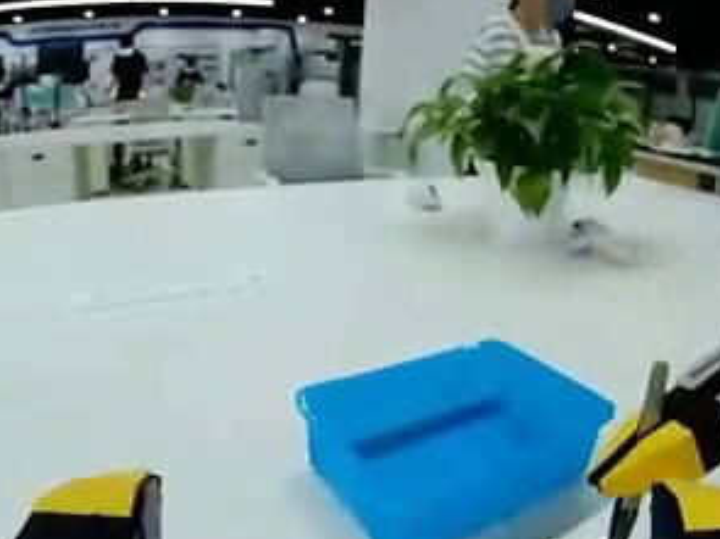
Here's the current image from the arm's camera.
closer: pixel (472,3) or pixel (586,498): pixel (586,498)
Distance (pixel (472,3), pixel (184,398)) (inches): 126
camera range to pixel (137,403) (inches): 15
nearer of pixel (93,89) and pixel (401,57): pixel (401,57)
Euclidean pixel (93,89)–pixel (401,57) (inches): 133
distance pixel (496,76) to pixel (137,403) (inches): 27
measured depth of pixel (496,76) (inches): 29
